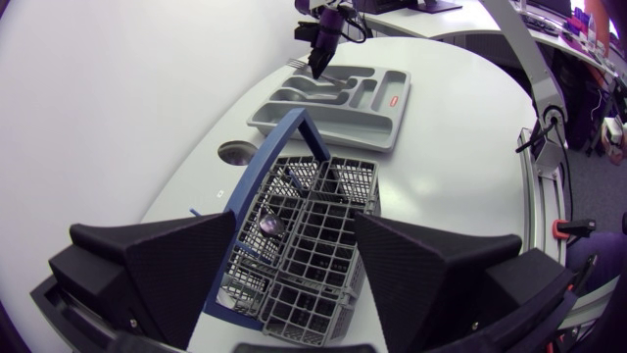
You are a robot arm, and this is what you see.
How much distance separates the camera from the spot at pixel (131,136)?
50.5 cm
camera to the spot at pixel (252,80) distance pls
86.3 cm
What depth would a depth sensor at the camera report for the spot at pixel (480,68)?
47.5 cm
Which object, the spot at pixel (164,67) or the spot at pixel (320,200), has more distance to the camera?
The spot at pixel (164,67)
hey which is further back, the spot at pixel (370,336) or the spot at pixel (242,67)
The spot at pixel (242,67)
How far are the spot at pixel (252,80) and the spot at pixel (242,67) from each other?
7.7 cm
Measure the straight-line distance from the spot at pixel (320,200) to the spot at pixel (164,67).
63.4 cm
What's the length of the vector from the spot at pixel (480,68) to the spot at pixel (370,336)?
73.2 cm
